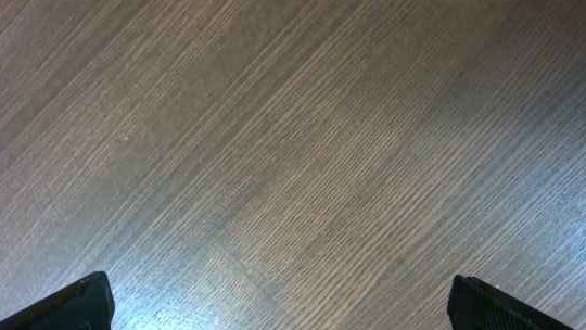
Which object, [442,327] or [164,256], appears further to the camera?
[164,256]

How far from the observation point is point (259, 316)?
0.248m

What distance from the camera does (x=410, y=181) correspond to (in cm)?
24.4

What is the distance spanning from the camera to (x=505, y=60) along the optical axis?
0.242 metres

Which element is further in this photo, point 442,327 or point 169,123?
point 169,123

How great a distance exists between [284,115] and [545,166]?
7.09 inches

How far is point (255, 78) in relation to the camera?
25.8cm

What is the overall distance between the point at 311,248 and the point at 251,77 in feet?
0.428

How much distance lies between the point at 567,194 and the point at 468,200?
0.064 meters

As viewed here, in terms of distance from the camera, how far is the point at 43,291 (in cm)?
26.4

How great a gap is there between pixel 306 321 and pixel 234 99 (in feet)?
0.545

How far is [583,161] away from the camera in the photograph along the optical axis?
0.234m

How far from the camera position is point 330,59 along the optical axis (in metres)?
0.253

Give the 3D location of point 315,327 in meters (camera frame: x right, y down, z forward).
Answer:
(0.015, 0.112, 0.244)

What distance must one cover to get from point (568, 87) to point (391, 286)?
0.180 metres

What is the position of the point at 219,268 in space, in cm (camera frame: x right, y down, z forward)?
(-5.3, 7.4, 25.3)

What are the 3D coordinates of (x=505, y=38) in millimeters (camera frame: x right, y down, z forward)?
(147, -88, 243)

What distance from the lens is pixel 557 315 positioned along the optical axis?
0.756 ft

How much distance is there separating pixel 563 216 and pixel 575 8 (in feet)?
0.467

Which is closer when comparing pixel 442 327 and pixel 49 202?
pixel 442 327

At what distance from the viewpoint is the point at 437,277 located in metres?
0.238
